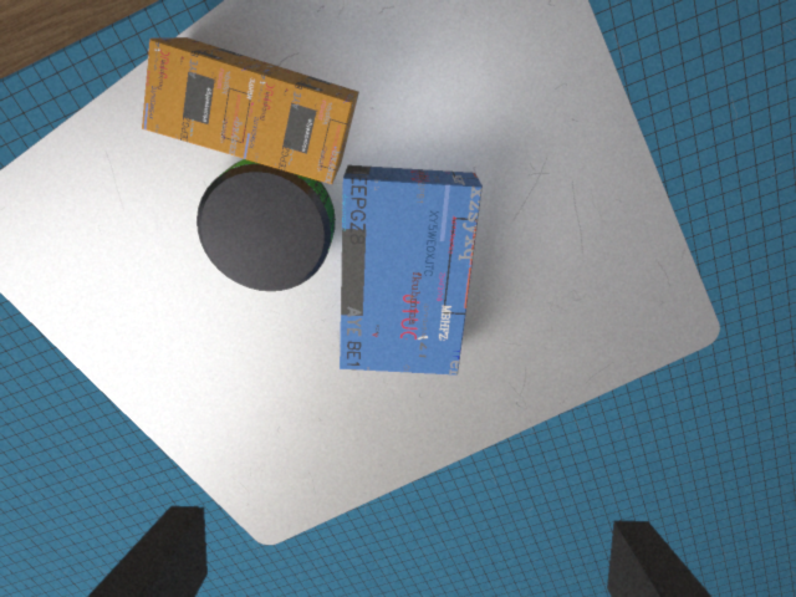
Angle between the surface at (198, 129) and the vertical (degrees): 90
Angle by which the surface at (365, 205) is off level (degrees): 0
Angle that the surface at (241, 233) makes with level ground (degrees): 0
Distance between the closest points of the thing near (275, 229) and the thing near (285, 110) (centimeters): 0.6
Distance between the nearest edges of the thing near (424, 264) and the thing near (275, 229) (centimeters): 0.7
